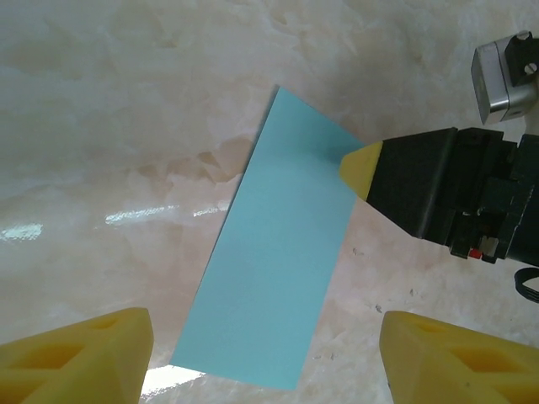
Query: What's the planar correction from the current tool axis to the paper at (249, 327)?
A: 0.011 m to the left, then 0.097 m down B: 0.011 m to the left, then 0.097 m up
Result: A
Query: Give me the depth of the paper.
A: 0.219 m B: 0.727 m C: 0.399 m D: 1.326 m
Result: A
